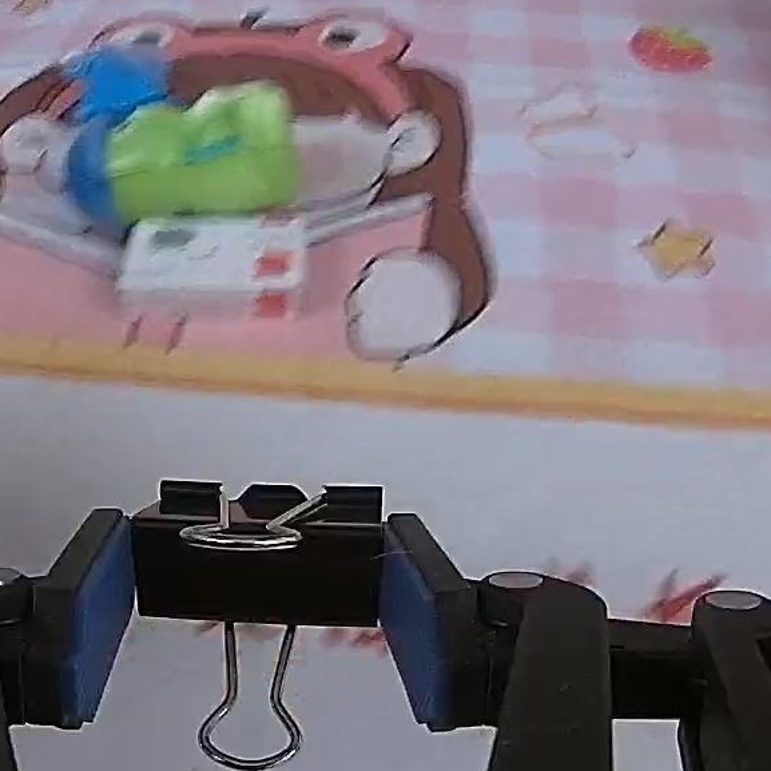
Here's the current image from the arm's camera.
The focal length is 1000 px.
### The small white staple box at (177, 263): how long, in inches? Digits only.
2.3

